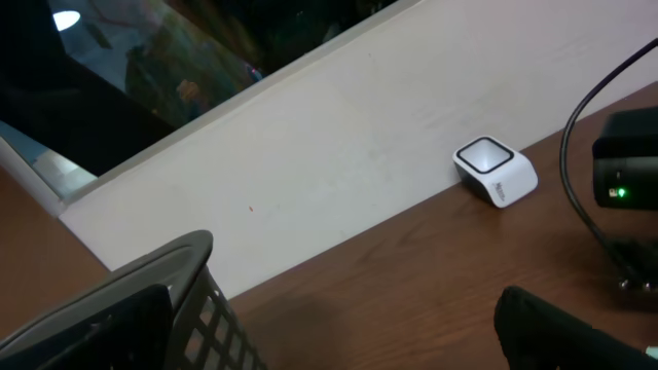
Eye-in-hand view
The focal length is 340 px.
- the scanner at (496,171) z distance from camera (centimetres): 56
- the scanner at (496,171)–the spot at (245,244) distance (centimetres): 52
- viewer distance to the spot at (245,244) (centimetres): 73
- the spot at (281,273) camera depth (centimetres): 76
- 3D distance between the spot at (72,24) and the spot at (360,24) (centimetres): 53
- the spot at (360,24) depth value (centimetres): 61
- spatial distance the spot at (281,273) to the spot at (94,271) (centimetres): 39
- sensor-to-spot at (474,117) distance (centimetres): 67
